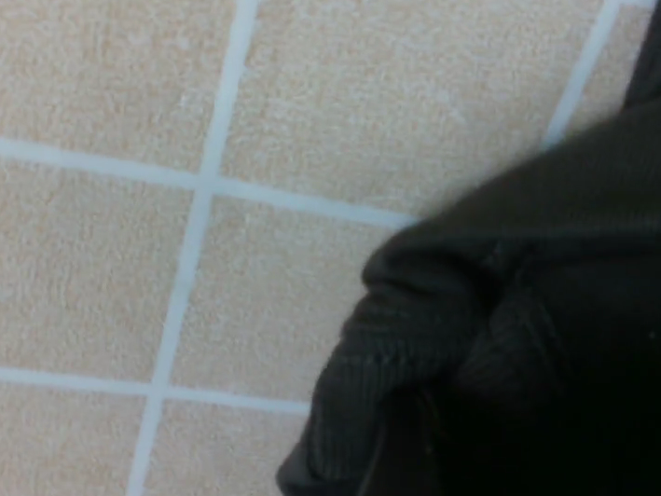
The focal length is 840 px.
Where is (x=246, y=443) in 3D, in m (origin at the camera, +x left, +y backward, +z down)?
(0.015, -0.147, 0.034)

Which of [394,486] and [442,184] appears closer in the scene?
[394,486]

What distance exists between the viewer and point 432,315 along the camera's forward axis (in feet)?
0.398

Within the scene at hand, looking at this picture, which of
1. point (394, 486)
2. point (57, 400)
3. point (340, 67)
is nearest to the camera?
point (394, 486)

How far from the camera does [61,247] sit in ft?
0.400

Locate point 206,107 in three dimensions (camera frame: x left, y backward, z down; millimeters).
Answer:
(17, -114, -19)

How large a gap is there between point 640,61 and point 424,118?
0.031 m

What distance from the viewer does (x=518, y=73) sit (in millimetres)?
119

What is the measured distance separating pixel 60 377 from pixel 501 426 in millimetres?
69

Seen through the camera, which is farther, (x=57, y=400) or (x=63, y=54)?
(x=57, y=400)

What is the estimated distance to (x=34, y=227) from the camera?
119 mm

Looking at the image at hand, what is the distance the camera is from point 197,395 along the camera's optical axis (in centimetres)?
14.0

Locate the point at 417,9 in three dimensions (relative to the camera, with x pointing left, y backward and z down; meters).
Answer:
(-0.011, -0.112, -0.032)

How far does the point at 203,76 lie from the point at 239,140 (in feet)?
0.034

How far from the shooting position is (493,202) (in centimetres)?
11.8

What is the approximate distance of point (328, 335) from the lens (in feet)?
0.451

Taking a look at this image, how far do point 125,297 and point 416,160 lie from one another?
0.049 meters

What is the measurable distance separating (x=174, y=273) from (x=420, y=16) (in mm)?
52

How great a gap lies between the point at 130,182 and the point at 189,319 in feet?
0.083

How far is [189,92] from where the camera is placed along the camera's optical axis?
0.113m

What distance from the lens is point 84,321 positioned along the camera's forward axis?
0.423ft

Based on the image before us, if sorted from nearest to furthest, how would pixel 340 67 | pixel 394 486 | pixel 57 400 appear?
1. pixel 394 486
2. pixel 340 67
3. pixel 57 400
